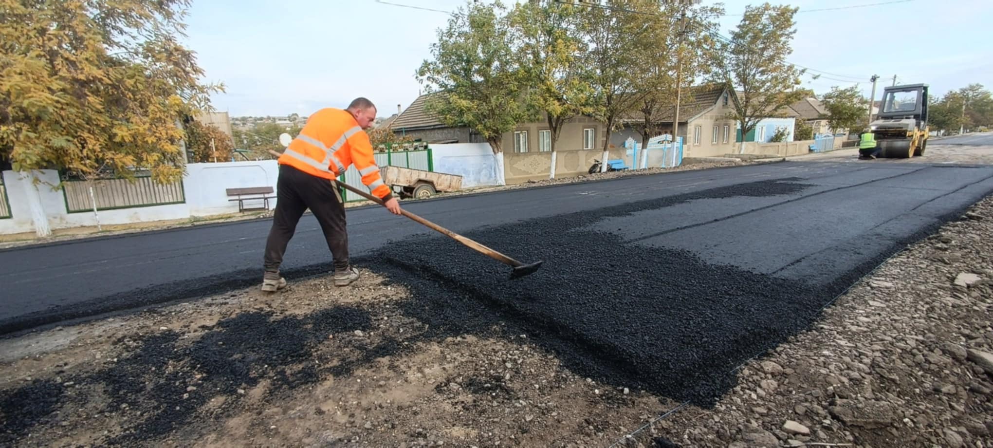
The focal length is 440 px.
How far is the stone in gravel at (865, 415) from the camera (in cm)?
191.1
